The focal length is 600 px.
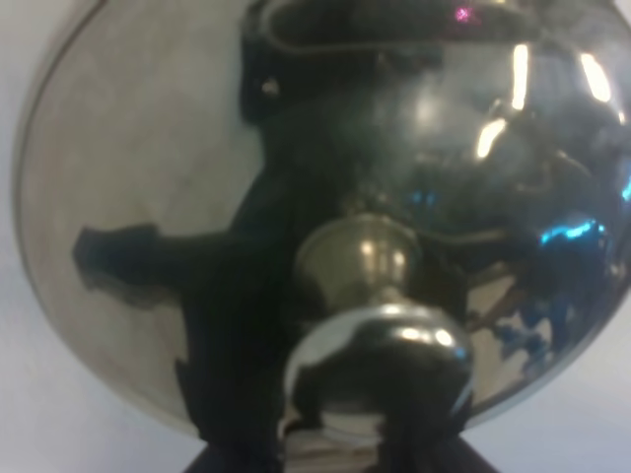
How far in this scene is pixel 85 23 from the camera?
0.158 m

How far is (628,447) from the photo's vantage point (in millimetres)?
239

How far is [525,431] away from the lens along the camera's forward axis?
0.233 meters

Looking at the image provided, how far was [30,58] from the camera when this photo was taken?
0.532 feet

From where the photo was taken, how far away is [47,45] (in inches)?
6.33

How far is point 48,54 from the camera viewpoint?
0.161m

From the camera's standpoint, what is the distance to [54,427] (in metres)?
0.210
